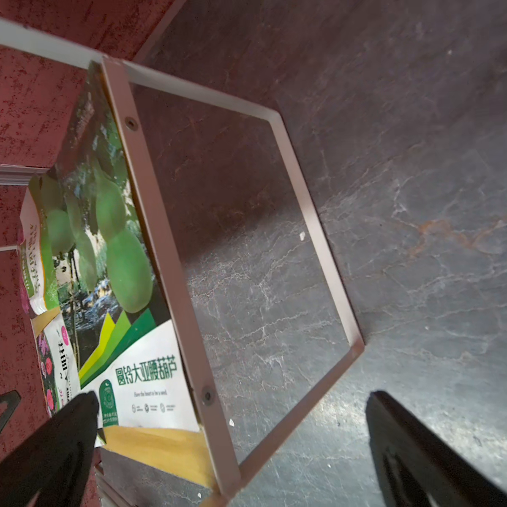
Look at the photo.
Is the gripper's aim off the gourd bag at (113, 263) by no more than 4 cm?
No
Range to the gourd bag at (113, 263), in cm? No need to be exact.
15
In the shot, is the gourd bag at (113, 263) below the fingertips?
No
